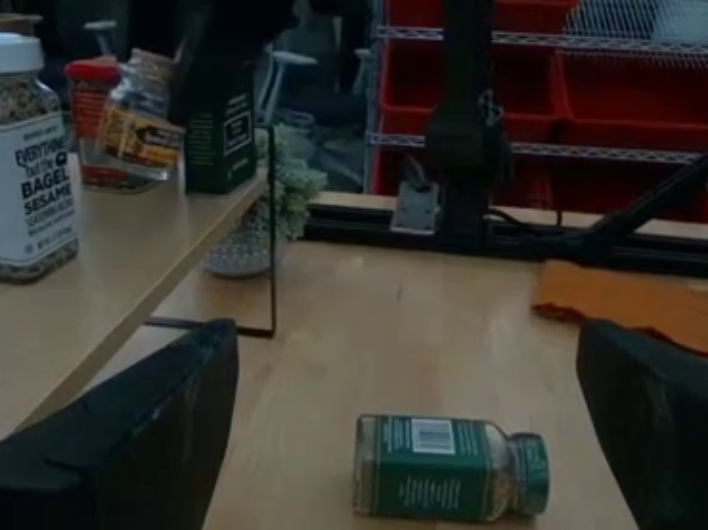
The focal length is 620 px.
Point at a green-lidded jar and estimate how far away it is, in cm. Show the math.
Location: (446, 469)
Opposite edges: (354, 464), (547, 475)
Span in pixels = sqrt((547 - 354)^2 + (475 - 464)^2) = 193 px
True span: about 10.5 cm
Depth = focal length * true span / span in pixels = 620 * 10.5 / 193 = 33.7 cm
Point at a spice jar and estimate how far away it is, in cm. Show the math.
Location: (140, 136)
Opposite edges: (131, 173), (164, 57)
Span in pixels = sqrt((164 - 131)^2 + (173 - 57)^2) = 121 px
True span: about 6.0 cm
Depth = focal length * true span / span in pixels = 620 * 6.0 / 121 = 30.7 cm
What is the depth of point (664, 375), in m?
0.082
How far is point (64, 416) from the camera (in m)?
0.070
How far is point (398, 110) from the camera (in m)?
1.997
